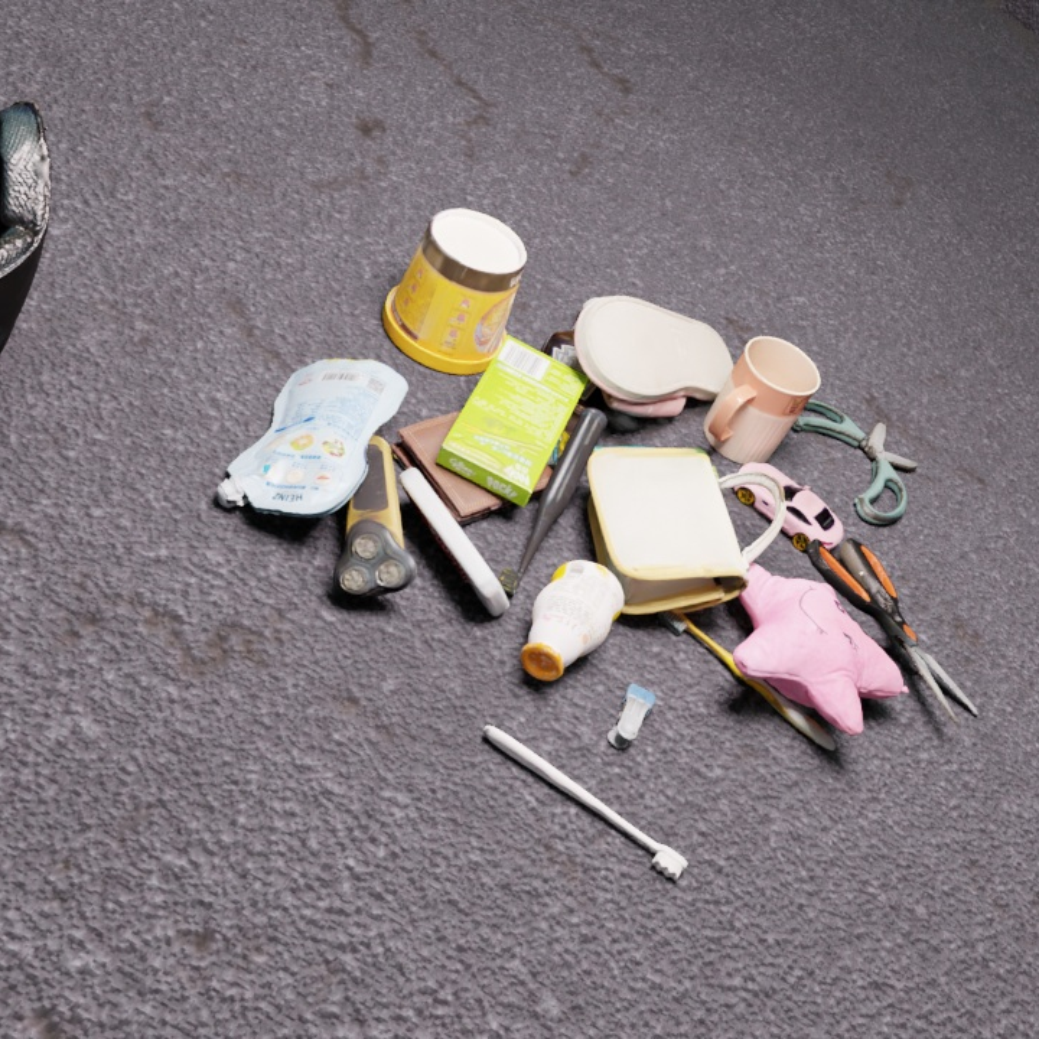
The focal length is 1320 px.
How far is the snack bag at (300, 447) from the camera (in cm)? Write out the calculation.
Edges: (374, 360), (268, 513)
Real size parallel to the image plane ~ 15.1 cm
Size in pixels = sqrt((374 - 268)**2 + (513 - 360)**2) = 186 px
Depth = focal length * real size / size in pixels = 1320 * 15.1 / 186 = 107.2 cm
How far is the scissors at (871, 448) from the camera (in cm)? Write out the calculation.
Edges: (812, 399), (901, 517)
Real size parallel to the image plane ~ 15.9 cm
Size in pixels = sqrt((901 - 812)**2 + (517 - 399)**2) = 148 px
Depth = focal length * real size / size in pixels = 1320 * 15.9 / 148 = 141.8 cm
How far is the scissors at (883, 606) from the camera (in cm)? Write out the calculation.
Edges: (816, 540), (972, 714)
Real size parallel to the image plane ~ 21.7 cm
Size in pixels = sqrt((972 - 816)**2 + (714 - 540)**2) = 234 px
Depth = focal length * real size / size in pixels = 1320 * 21.7 / 234 = 122.4 cm
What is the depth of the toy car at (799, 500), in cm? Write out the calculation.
Edges: (740, 465), (836, 545)
Real size parallel to the image plane ~ 12.3 cm
Size in pixels = sqrt((836 - 740)**2 + (545 - 465)**2) = 125 px
Depth = focal length * real size / size in pixels = 1320 * 12.3 / 125 = 129.9 cm
